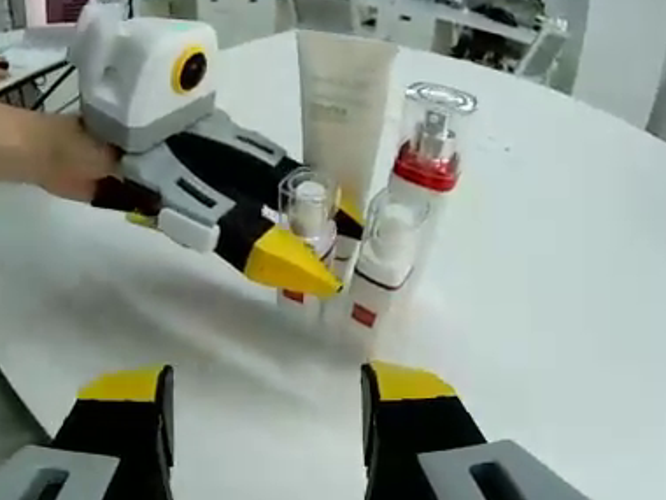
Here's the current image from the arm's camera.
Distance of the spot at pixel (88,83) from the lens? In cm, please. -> Its depth is about 14.8 cm.
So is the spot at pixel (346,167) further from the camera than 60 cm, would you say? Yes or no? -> No
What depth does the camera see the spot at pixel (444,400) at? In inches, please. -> It's about 3.4 in away.
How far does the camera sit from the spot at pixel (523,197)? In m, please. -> Around 0.430 m.
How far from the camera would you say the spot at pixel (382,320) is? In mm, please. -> Roughly 213 mm.
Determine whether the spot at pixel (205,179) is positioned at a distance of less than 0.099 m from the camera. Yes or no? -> No
